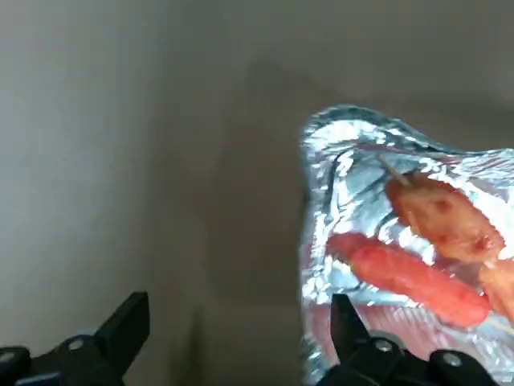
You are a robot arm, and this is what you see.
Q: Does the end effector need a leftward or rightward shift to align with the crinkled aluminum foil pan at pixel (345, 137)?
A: right
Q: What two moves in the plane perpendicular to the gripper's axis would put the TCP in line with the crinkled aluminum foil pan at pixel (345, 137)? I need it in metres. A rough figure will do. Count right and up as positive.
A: 0.06, 0.08
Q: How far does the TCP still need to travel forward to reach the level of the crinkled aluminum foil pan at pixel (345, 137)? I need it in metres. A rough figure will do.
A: 0.05
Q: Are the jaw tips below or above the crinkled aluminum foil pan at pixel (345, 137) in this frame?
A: below
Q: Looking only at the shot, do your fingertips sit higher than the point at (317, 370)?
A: yes
